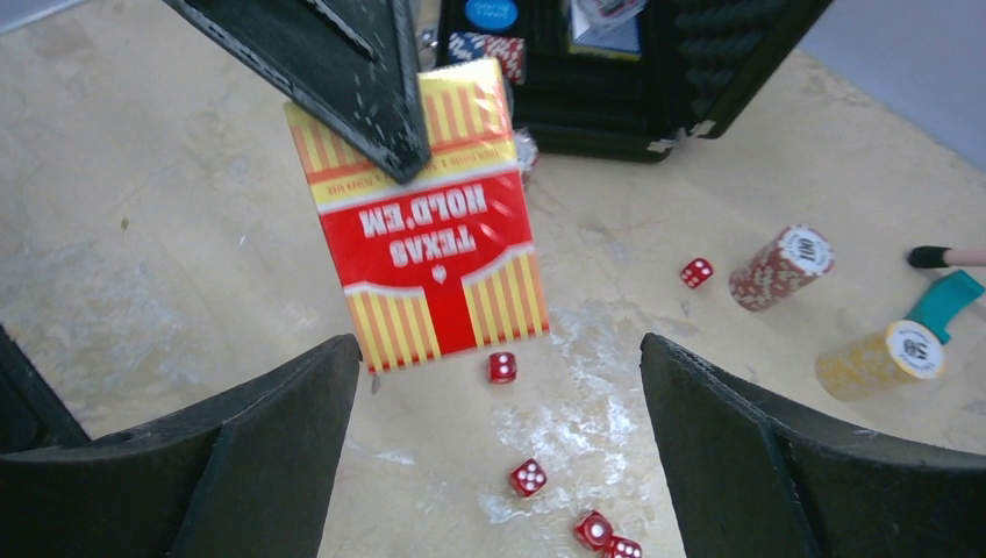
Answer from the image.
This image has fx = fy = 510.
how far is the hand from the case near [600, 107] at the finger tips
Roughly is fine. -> 36 cm
